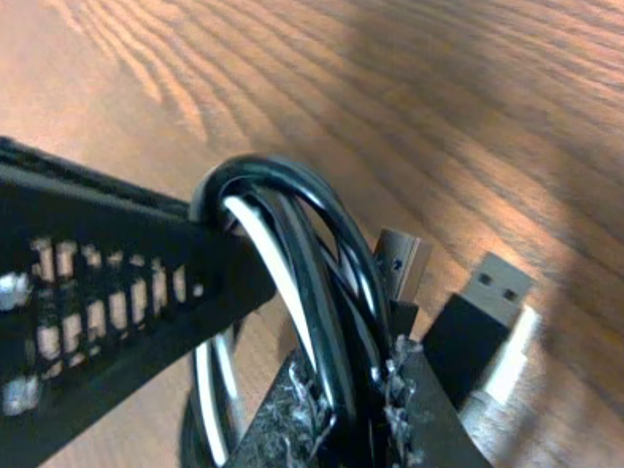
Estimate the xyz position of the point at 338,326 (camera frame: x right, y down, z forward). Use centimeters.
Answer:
(0.5, 1.7, 9.4)

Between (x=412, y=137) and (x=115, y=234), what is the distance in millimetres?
115

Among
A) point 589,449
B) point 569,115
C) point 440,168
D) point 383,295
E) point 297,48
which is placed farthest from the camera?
point 297,48

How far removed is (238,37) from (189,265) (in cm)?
18.4

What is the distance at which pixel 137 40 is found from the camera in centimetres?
34.7

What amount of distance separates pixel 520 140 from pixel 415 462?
127mm

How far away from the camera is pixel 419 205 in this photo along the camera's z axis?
17.7 cm

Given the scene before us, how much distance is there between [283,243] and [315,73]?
0.146 m

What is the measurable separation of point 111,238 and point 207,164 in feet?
0.495

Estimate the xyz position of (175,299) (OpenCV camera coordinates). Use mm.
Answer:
(-33, 16, 127)

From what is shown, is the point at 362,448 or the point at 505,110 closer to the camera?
the point at 362,448

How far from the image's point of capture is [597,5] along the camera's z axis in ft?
0.517

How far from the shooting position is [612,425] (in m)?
0.125

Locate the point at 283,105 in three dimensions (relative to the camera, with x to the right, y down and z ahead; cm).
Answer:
(-1.3, -5.9, 23.6)

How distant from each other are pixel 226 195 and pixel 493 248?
84 mm

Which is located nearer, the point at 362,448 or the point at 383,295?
the point at 362,448

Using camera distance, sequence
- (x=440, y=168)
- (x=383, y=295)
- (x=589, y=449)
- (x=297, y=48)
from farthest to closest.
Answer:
(x=297, y=48), (x=440, y=168), (x=589, y=449), (x=383, y=295)

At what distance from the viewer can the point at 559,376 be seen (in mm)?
135

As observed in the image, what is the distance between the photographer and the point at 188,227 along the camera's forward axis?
0.130 meters

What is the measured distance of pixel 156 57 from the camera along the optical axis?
12.76 inches

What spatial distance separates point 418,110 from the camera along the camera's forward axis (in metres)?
0.189

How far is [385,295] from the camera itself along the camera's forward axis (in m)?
0.102

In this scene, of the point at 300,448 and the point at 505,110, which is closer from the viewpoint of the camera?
the point at 300,448
